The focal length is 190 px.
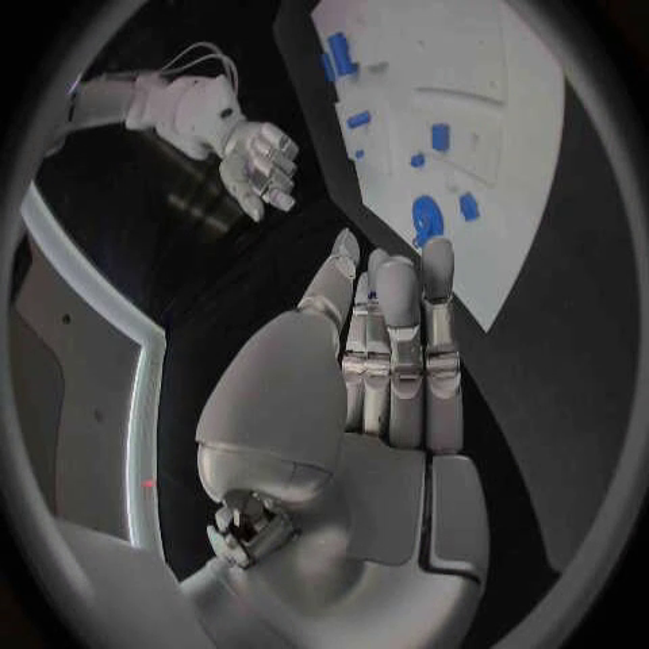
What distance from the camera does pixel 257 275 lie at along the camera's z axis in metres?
1.153

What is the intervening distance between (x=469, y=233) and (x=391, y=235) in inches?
9.82

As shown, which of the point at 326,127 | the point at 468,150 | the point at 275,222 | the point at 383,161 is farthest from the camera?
the point at 275,222

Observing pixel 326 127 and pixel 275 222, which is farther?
pixel 275 222

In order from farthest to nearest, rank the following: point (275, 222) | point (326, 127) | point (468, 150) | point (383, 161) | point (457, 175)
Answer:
point (275, 222) > point (326, 127) > point (383, 161) > point (457, 175) > point (468, 150)

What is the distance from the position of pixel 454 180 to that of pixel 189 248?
54.38 inches

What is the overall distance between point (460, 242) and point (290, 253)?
41.87 inches

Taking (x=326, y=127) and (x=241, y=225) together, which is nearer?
(x=326, y=127)

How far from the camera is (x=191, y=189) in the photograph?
2.586ft

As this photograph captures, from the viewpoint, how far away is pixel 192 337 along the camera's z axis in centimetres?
112.7

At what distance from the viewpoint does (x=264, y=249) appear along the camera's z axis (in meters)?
1.234

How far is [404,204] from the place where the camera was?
27.9cm

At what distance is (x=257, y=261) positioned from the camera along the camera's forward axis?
120.4 cm

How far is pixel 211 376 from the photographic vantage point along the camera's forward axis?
0.958m

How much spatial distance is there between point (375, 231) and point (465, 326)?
32.6cm

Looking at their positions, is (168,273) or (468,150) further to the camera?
(168,273)

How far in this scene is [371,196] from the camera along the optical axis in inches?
15.38

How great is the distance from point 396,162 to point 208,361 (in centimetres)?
120.6

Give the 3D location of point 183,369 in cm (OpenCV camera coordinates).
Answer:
(-99.7, 25.4, 103.9)

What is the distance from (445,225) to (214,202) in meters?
1.201

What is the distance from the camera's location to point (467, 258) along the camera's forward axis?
0.195m

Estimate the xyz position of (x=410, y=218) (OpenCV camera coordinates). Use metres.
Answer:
(0.146, -0.148, 0.284)

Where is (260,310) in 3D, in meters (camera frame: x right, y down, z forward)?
(-0.390, -0.065, 1.042)
